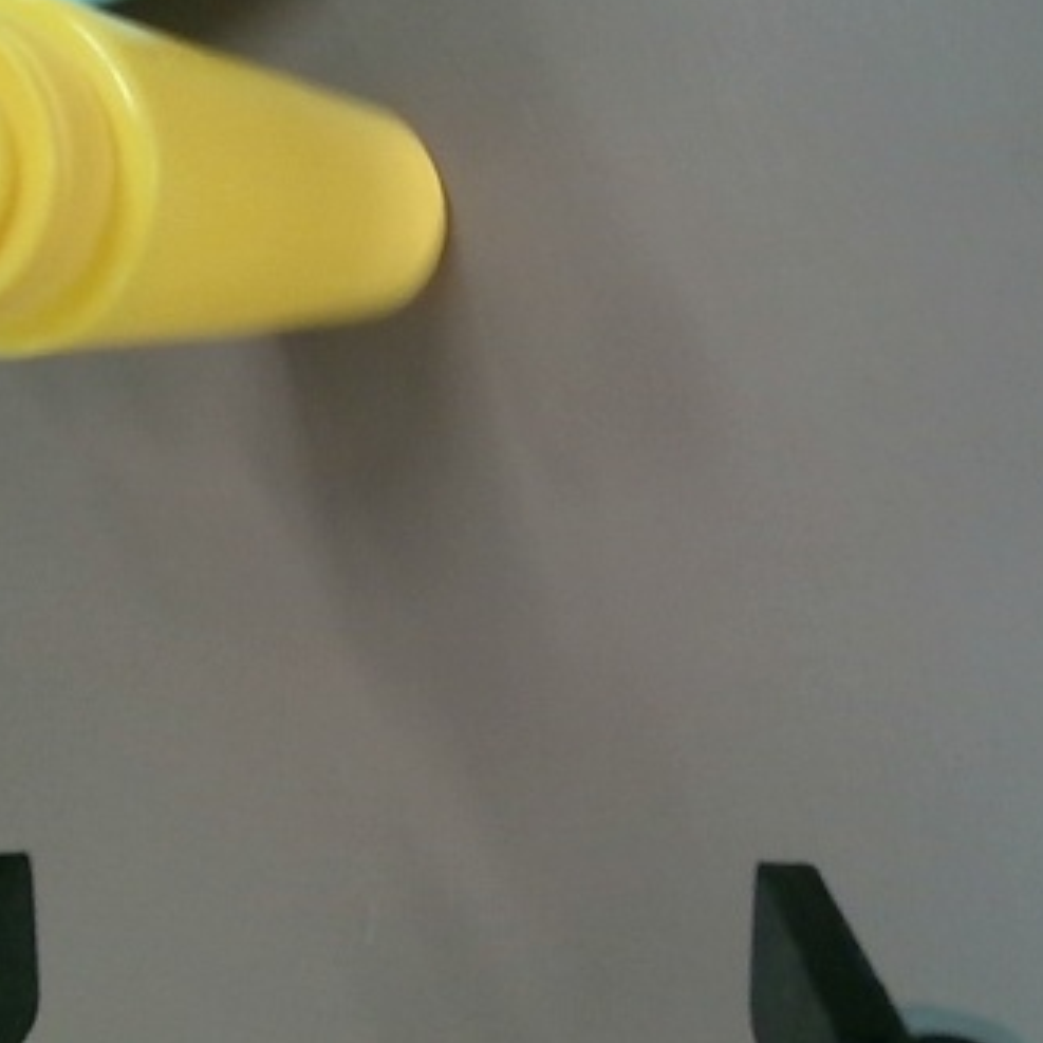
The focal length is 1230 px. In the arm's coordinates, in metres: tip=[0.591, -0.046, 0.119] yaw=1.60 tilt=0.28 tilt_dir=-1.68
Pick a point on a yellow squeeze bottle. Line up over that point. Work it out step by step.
Yellow squeeze bottle: pixel (30, 175)
Going straight down, the gripper lands at: (585, 659)
Error right in the image ≈ -0.036 m
Error up in the image ≈ 0.093 m
Image right, in the arm's axes = (cos(yaw), sin(yaw)) = (cos(1.60), sin(1.60)) = (-0.029, 1.000)
Image up, in the arm's axes = (-sin(yaw), cos(yaw)) = (-1.000, -0.029)
Move = error right × image right + error up × image up = -0.036 × (-0.029, 1.000) + 0.093 × (-1.000, -0.029) = (-0.092, -0.039) m
Target = tip + move = (0.591, -0.046) + (-0.092, -0.039) = (0.499, -0.085) m
Distance to move = √((-0.092)² + (-0.039)²) = 0.100 m
Lined up to begin with (within 0.02 m)? 0.100 ≥ 0.02, so no
